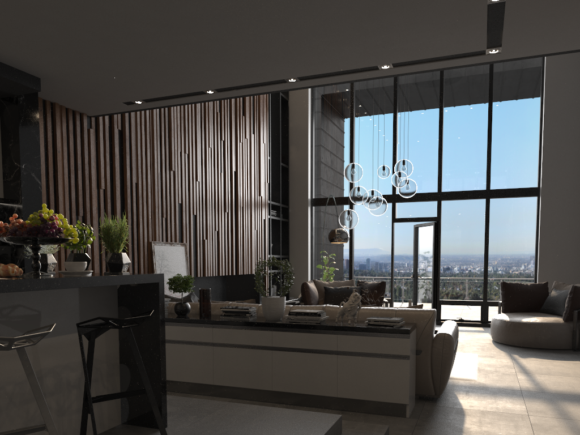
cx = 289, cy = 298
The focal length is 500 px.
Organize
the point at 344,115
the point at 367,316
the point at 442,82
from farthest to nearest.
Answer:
the point at 344,115
the point at 442,82
the point at 367,316

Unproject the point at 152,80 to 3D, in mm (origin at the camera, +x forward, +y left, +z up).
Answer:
(3908, 1087, 1719)

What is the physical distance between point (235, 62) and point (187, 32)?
535 mm

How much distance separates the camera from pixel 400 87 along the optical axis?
962 centimetres

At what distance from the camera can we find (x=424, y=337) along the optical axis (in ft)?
13.6

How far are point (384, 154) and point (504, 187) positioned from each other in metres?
2.33

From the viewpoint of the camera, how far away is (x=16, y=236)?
7.86ft

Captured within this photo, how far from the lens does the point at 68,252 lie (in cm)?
464

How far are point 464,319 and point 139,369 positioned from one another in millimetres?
8033

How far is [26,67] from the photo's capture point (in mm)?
3653

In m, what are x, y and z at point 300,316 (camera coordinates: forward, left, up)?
(4.21, -0.09, -0.15)

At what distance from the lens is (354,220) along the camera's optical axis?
19.4 ft

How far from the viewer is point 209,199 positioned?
701 cm

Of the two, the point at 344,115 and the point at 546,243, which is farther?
the point at 344,115

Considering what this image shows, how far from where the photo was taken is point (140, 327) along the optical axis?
2.90m

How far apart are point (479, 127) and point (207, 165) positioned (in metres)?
5.32

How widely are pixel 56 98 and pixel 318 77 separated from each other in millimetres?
2315

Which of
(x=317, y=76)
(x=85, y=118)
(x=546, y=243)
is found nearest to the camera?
(x=317, y=76)

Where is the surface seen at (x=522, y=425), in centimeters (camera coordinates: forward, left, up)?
(368, -173, -95)

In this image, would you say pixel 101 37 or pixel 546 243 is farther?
pixel 546 243

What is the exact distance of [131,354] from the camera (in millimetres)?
2935

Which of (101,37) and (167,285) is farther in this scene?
(167,285)

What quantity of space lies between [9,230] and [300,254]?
8120 mm
